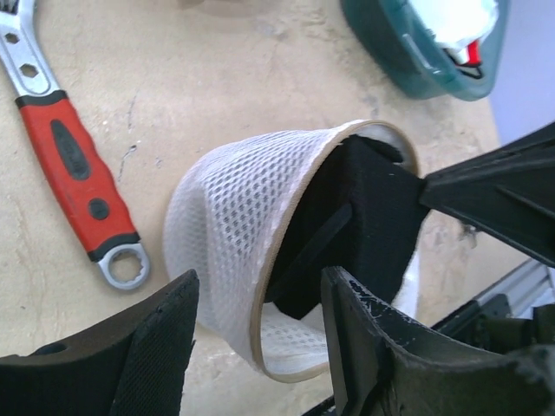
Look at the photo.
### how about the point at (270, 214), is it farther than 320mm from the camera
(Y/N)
N

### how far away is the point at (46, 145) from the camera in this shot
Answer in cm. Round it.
23cm

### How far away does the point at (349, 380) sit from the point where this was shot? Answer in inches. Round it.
4in

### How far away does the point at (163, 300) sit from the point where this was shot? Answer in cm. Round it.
11cm

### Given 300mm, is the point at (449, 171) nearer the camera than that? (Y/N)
Y

